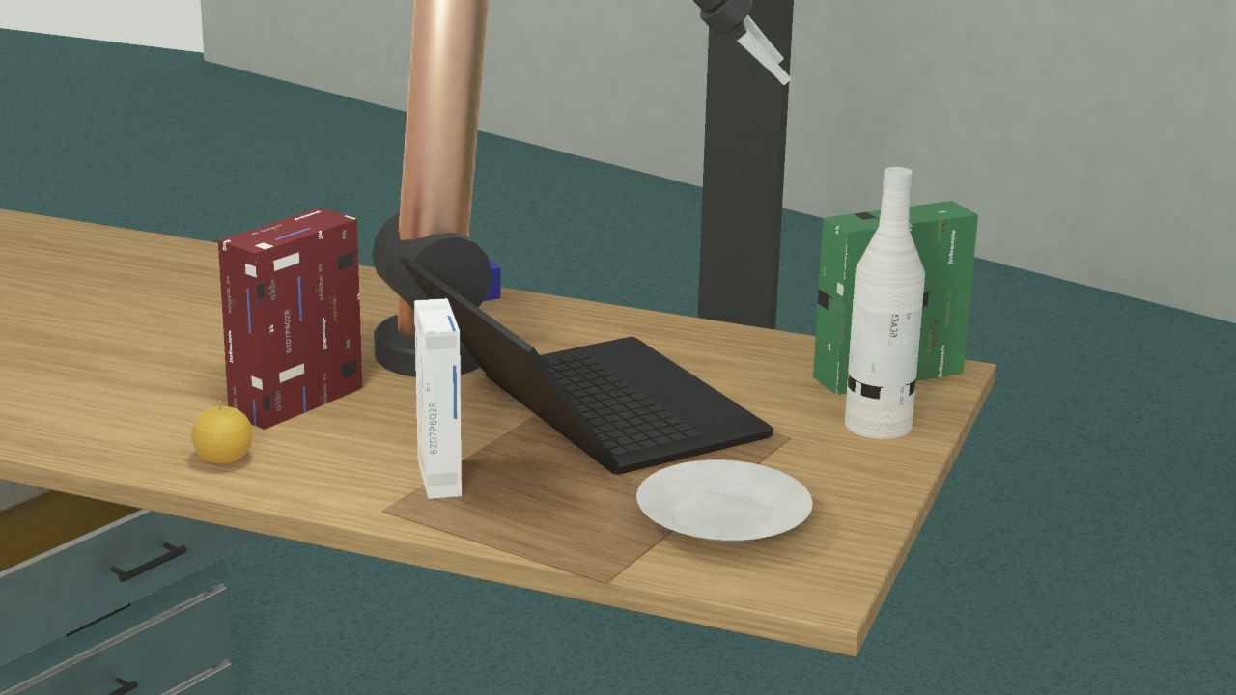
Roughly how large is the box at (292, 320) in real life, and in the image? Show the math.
Real span ≈ 22.1 cm
Edge pixels: (286, 218), (298, 414)
Span in the image = √((298 - 286)² + (414 - 218)²) = 196 px
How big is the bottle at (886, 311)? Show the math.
Real span ≈ 30.8 cm
Edge pixels: (876, 437), (899, 167)
Span in the image = √((899 - 876)² + (437 - 167)²) = 271 px
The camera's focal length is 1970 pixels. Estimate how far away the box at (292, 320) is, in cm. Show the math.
Depth = focal length · real span / span in the image = 1970 · 22.1 / 196 = 222.1 cm
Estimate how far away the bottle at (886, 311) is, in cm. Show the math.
Depth = focal length · real span / span in the image = 1970 · 30.8 / 271 = 223.9 cm
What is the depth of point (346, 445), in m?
2.163
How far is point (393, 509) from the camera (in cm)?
202.2
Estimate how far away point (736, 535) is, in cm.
197.7
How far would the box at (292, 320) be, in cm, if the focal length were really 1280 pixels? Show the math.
Depth = focal length · real span / span in the image = 1280 · 22.1 / 196 = 144.3 cm
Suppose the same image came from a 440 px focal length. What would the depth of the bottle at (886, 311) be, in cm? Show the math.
Depth = focal length · real span / span in the image = 440 · 30.8 / 271 = 50.0 cm
